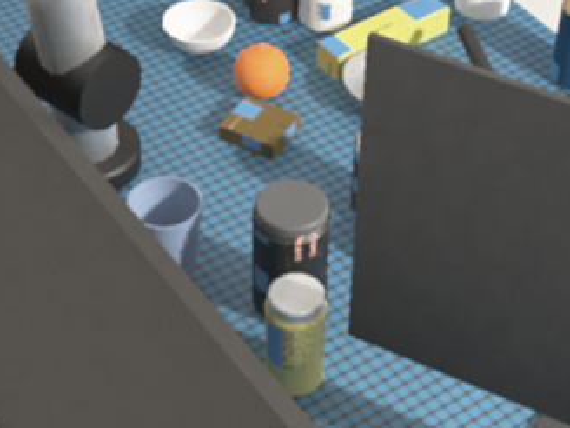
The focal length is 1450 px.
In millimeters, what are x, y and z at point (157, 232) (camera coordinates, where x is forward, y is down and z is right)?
(1576, 20, -138)

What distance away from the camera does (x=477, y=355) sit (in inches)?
55.58

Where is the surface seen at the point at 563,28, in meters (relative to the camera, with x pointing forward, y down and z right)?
(1.868, -0.239, 0.360)

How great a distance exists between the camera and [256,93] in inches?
73.56

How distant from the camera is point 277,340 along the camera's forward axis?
1.485m

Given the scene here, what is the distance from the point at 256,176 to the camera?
5.884 ft

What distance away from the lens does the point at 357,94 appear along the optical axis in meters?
1.892

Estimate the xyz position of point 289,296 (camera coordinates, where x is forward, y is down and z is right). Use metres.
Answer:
(1.470, 0.084, 0.005)

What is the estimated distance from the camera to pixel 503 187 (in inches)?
49.44

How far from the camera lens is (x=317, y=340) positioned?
148.9cm

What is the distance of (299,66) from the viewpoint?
195.1cm

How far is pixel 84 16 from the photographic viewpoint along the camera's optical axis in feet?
5.265
